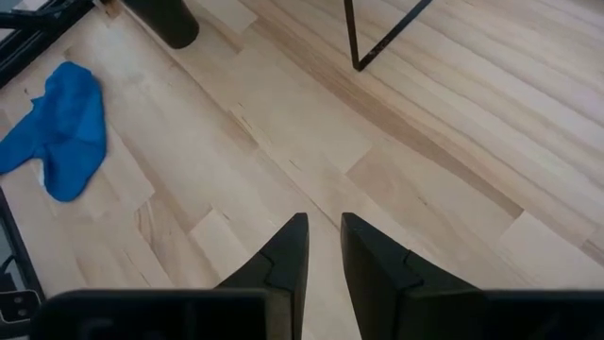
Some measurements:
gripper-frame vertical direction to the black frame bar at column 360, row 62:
up
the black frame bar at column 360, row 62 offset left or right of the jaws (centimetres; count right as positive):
+6
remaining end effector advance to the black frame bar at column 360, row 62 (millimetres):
320
